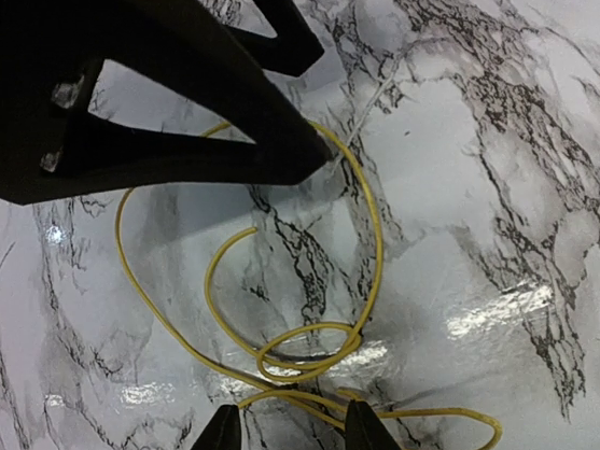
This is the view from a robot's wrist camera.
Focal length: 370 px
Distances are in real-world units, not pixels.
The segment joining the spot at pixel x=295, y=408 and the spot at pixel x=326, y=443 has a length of 1.6 centimetres.
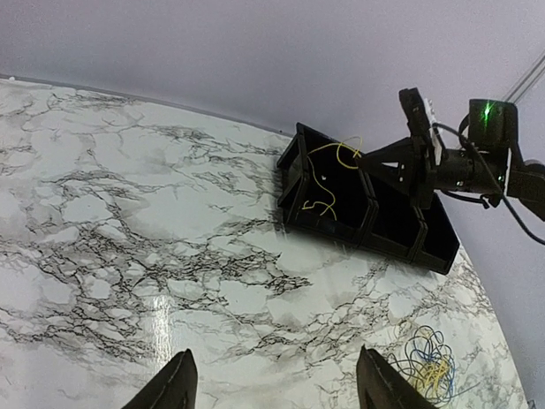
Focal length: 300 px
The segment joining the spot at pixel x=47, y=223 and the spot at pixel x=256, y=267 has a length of 25.1 centimetres.
